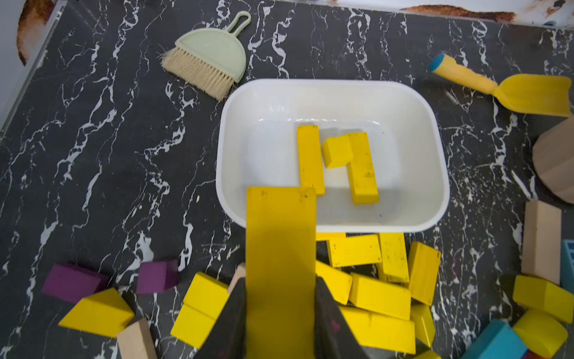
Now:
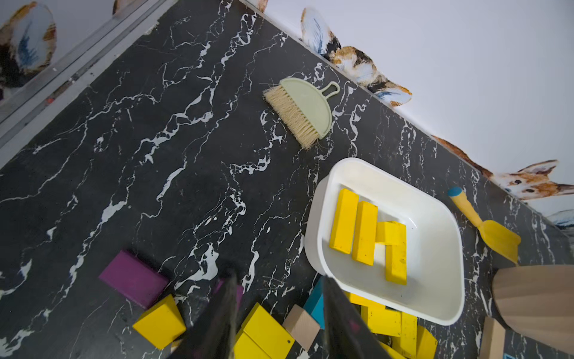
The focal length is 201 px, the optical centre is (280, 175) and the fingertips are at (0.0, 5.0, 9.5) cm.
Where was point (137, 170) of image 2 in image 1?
[60, 191]
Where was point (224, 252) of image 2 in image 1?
[157, 235]
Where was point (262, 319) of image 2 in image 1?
[200, 287]
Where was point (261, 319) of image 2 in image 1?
[199, 287]
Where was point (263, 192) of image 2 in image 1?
[184, 163]
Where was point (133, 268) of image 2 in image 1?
[69, 276]
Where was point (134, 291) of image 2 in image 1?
[74, 295]
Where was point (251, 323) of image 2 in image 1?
[189, 294]
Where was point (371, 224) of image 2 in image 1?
[312, 149]
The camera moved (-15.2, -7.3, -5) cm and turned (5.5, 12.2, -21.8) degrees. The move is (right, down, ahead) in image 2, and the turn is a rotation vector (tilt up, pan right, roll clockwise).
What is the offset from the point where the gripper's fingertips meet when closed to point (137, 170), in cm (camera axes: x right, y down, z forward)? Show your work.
Match in image 1: (60, 191)
Lens distortion: small
With the camera's turn undone = (60, 191) rotated by (-5.5, -12.2, 21.8) degrees = (-51, 99)
Disparity in x = -51 - 137 = -188 px
Pixels from centre = -51 - 280 = -331 px
Depth = (focal length · move right - pixels from centre · move ahead) / disparity = (201 · (-15.2) - (-331) · (-5)) / (-188) = (-3055.2 - 1655) / (-188) = -4710.2 / (-188) = 25.1 cm
Right of the camera = (x - centre x) · depth / focal length = (137 - 280) · 25.1 / 201 = -17.9 cm
Down from the camera = (y - centre y) · depth / focal length = (170 - 175) · 25.1 / 201 = -0.6 cm
From the fingertips = (right, down, depth) - fingertips = (-17.9, -0.6, 25.1) - (0.0, 5.0, 9.5) = (-17.9, -5.6, 15.6) cm
Between the fingers? no
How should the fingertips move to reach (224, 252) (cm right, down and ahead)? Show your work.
Match in image 1: (157, 235)
Lens distortion: small
With the camera's turn undone = (157, 235) rotated by (-5.5, -12.2, 21.8) degrees = (63, 199)
Disparity in x = 63 - 224 = -161 px
Pixels from centre = 63 - 280 = -217 px
Depth = (focal length · move right - pixels from centre · move ahead) / disparity = (201 · (-15.2) - (-217) · (-5)) / (-161) = (-3055.2 - 1085) / (-161) = -4140.2 / (-161) = 25.7 cm
Right of the camera ≈ -7.1 cm
Down from the camera ≈ 9.2 cm
From the fingertips = (right, down, depth) - fingertips = (-7.1, 9.2, 25.7) - (0.0, 5.0, 9.5) = (-7.1, 4.2, 16.2) cm
Between the fingers? no
